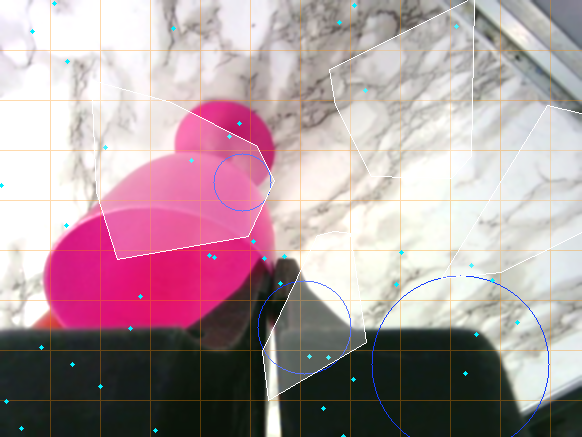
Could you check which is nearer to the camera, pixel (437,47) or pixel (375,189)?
Pixel (437,47).
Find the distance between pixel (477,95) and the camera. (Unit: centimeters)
24.0 centimetres.
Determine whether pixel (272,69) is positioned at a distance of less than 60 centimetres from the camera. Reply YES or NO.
YES.
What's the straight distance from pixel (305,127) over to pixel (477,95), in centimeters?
11.9 centimetres.
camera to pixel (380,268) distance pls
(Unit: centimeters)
31.1 centimetres.
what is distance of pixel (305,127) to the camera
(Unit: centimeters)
26.3 centimetres.
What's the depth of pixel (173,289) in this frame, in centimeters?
17.0 centimetres.
